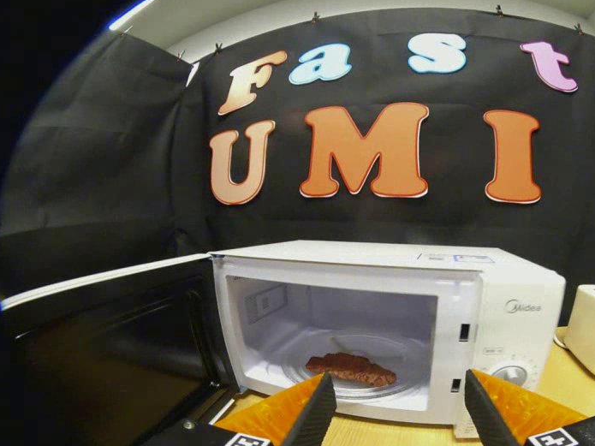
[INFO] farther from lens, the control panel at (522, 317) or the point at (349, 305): the point at (349, 305)
